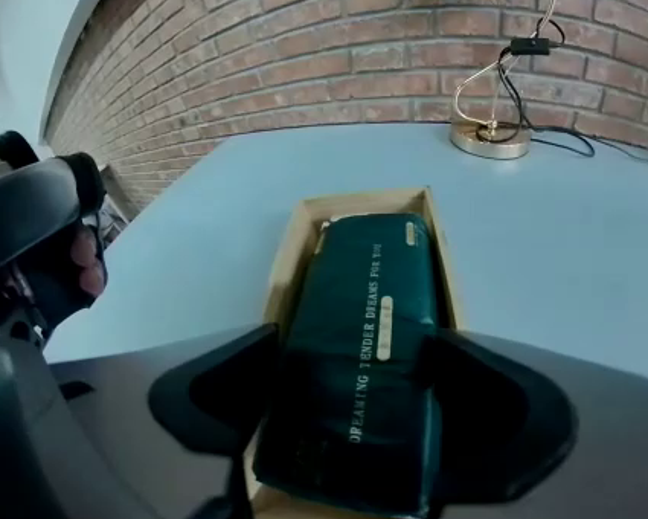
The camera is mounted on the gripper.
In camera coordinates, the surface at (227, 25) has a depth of 38.2 centimeters.
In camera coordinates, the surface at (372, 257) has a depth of 12.3 centimeters.
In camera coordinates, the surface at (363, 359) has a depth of 10.2 centimeters.
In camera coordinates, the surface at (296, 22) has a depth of 33.9 centimeters.
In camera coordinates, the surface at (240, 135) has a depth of 64.7 centimeters.
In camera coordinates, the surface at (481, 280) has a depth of 20.1 centimeters.
